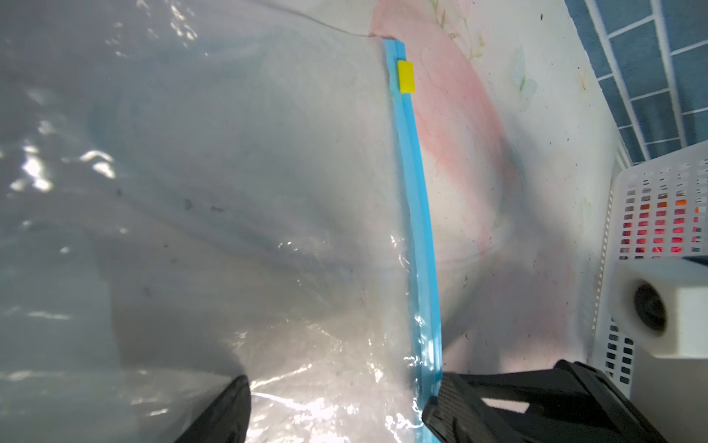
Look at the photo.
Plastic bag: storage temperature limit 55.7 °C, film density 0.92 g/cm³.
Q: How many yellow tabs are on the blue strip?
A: There is one yellow tab on the blue strip.
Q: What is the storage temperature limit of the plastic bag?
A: The plastic bag's storage temperature limit is 55.7 °C.
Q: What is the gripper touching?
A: a clear plastic bag's blue edge
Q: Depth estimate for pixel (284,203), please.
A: The distance from the camera to pixel (284,203) is 4.0 in.
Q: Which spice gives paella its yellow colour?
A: saffron
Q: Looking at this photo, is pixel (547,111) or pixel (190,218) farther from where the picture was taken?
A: Of the two, pixel (547,111) and pixel (190,218), the farther is pixel (547,111).
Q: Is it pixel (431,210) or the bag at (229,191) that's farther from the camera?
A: Given pixel (431,210) and the bag at (229,191), the farther one from the lens is pixel (431,210).
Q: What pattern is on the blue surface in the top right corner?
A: tiles with pale grout lines
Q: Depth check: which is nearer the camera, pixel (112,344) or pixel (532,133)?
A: In the depth comparison of pixel (112,344) and pixel (532,133), the closer one is pixel (112,344).
